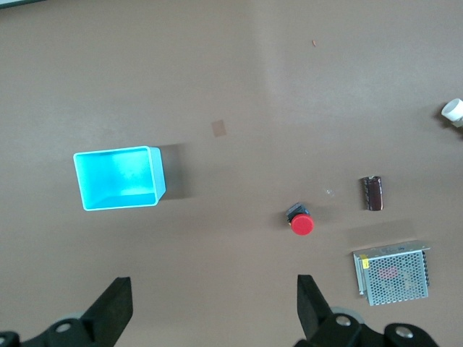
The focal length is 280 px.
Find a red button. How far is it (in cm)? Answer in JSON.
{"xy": [302, 222], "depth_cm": 48.2}
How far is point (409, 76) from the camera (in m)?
0.496
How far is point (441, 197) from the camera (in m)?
0.528
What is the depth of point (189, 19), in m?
0.509
